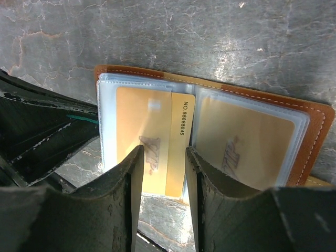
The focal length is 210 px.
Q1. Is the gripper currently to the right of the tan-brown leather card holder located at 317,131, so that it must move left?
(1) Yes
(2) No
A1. (2)

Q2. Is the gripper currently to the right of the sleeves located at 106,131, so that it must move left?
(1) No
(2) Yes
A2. (2)

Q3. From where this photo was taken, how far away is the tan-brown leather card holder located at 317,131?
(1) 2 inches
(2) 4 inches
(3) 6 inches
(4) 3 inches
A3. (2)

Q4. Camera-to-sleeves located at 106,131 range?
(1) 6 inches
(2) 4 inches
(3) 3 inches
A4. (1)

